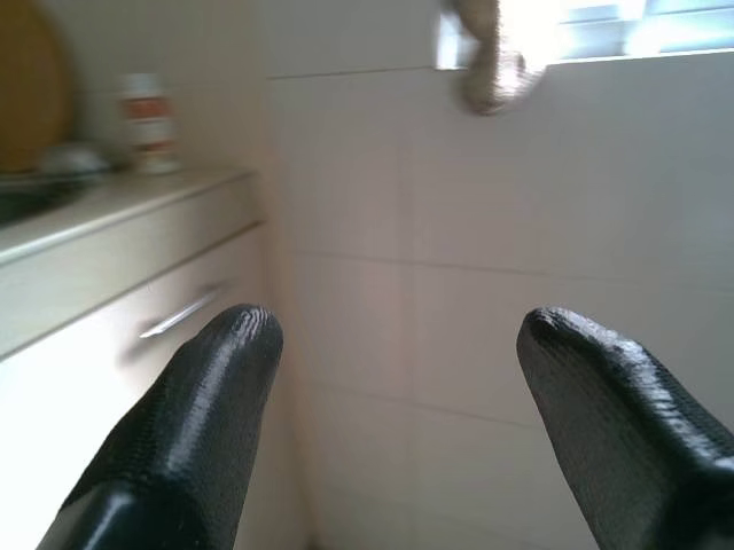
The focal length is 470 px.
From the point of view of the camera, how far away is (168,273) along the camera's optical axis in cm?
53.8

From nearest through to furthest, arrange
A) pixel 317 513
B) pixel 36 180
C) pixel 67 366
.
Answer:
pixel 67 366, pixel 36 180, pixel 317 513

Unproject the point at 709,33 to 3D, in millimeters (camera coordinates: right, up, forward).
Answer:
(357, 254, 490)

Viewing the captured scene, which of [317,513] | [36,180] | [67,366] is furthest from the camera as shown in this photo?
[317,513]

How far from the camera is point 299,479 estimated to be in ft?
2.906

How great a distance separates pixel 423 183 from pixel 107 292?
0.376 meters

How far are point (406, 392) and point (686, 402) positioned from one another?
72.5 cm

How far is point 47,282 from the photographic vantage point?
1.372ft

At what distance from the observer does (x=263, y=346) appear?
9.1 cm

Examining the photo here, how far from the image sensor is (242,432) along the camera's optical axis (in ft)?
0.252

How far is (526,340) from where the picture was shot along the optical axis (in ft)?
0.327

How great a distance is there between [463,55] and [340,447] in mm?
670

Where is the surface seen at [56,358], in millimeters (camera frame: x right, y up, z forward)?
(-291, -78, 430)

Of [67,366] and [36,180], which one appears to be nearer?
[67,366]

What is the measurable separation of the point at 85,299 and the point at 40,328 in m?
0.047

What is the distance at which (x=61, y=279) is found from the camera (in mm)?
429

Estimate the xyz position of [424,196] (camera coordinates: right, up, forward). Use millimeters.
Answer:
(68, 99, 593)

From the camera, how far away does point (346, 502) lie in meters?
0.896

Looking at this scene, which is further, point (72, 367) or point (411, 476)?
point (411, 476)

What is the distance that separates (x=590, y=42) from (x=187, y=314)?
562 millimetres

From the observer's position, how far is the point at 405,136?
1.865ft

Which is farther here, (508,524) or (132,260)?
(508,524)

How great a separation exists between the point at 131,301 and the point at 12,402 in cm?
13.8
